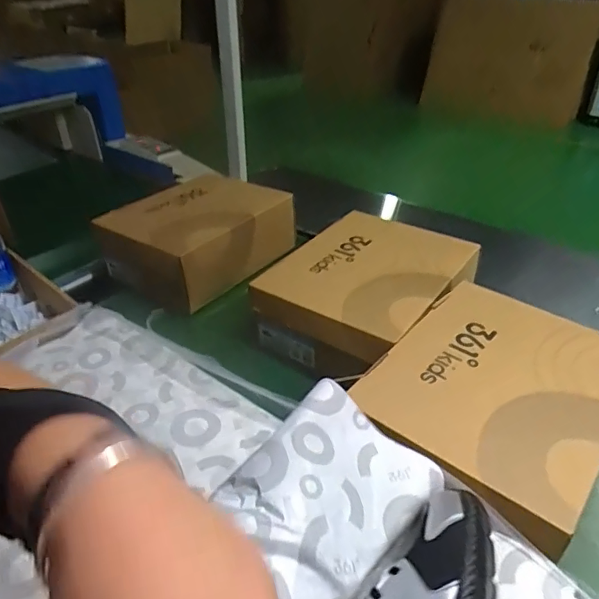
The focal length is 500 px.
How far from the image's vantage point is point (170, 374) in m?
0.549

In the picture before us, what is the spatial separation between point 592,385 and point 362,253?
358 millimetres

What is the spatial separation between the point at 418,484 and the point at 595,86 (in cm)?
257.4

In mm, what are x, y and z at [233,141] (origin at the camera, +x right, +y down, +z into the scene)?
(-154, -368, 1164)

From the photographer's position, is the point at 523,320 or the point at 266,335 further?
the point at 266,335

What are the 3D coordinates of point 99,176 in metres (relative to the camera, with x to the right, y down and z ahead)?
(-0.482, -0.295, 1.203)

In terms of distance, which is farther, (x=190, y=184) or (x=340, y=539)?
(x=190, y=184)

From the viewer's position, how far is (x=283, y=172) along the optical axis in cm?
117.2

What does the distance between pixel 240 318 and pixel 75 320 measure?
28.1cm

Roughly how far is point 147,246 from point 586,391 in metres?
0.621

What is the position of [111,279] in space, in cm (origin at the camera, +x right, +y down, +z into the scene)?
(-32.5, -3.5, 86.5)

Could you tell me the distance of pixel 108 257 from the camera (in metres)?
0.834

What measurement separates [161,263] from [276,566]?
1.841 feet

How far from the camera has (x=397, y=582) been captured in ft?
1.034

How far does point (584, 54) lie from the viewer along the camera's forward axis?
7.651 ft

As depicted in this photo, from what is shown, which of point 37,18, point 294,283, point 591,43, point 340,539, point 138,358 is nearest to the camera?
point 340,539

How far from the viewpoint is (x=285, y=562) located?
0.317 metres

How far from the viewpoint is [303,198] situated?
123.7 cm

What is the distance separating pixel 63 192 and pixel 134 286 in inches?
19.96

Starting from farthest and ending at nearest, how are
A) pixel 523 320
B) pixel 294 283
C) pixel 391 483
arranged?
pixel 294 283 > pixel 523 320 > pixel 391 483

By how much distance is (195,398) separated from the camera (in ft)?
1.718

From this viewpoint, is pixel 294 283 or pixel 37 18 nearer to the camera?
pixel 294 283

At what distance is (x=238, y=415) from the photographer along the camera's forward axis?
0.510 meters
